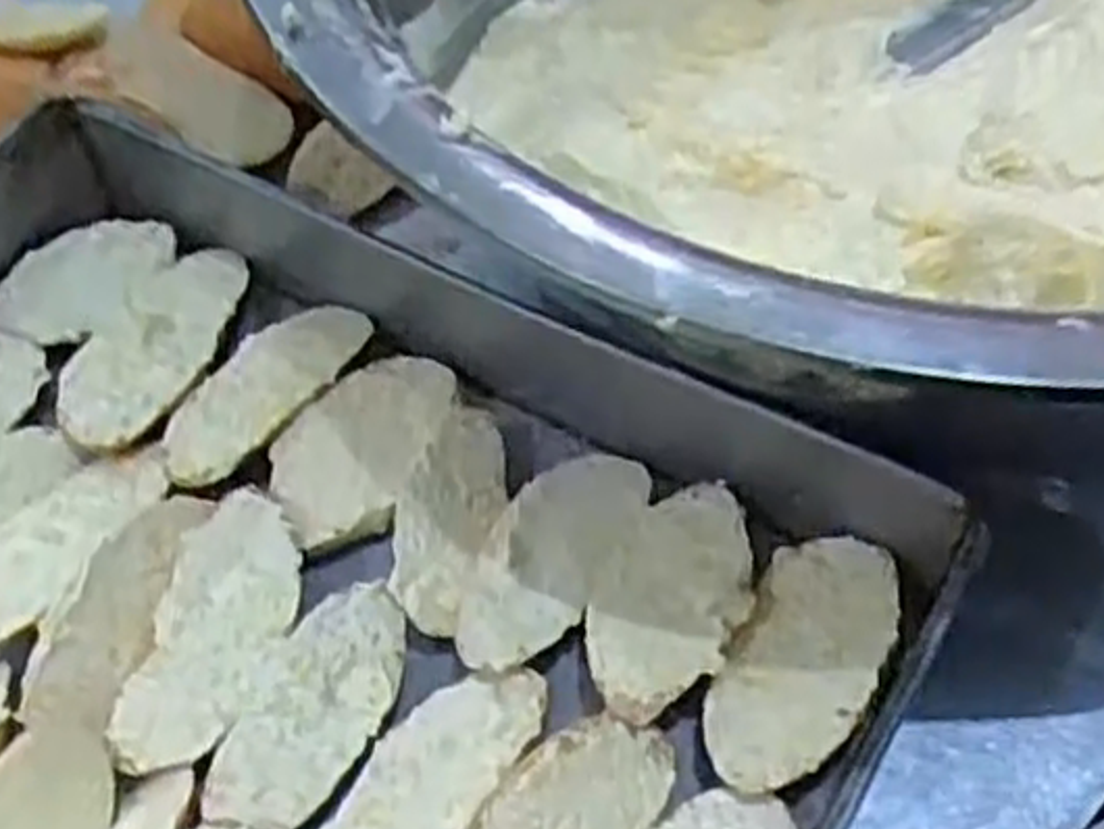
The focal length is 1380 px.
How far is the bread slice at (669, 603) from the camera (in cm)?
42.7
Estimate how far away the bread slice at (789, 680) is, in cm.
41.6
